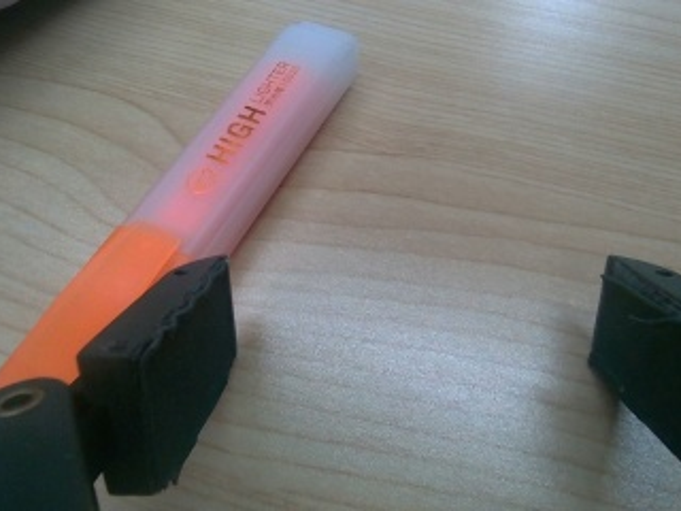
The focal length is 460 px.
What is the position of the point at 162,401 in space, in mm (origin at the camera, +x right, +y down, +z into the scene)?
(-24, 20, 65)

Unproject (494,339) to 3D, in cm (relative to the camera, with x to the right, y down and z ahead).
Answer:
(3.5, 1.9, 10.3)

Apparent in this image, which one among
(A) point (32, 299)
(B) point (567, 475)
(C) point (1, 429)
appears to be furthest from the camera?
(A) point (32, 299)

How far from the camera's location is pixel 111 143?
5.39 inches

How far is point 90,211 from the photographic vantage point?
4.95 inches

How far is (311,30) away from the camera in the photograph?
0.135 meters

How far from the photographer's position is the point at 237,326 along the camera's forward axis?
108 millimetres

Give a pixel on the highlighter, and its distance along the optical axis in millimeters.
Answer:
[220,182], 111 millimeters

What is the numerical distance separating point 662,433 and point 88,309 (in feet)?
0.348

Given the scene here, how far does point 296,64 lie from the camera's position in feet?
0.415

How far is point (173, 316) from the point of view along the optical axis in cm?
7.0

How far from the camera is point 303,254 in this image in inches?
4.57

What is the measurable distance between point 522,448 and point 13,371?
10.1 centimetres

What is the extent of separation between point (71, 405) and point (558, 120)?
13.5 cm

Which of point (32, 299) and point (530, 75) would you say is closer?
point (32, 299)

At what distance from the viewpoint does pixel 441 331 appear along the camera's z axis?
10.4cm

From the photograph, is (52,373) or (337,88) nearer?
(52,373)

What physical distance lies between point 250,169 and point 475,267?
0.196 ft
